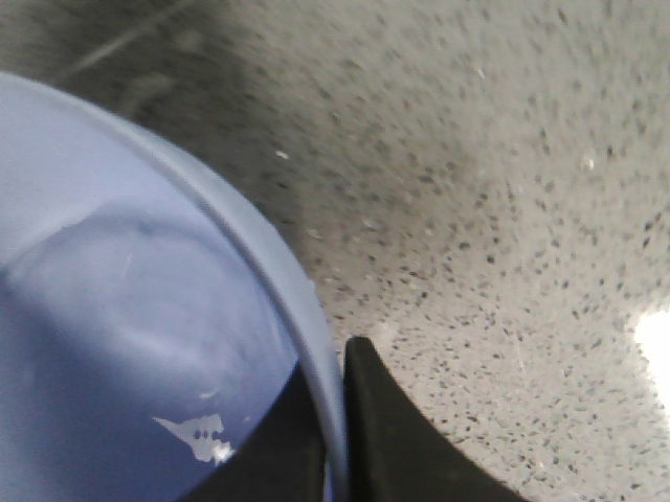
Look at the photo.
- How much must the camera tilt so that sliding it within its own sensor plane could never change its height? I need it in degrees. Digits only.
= 14
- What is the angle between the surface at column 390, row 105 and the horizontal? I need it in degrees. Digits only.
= 0
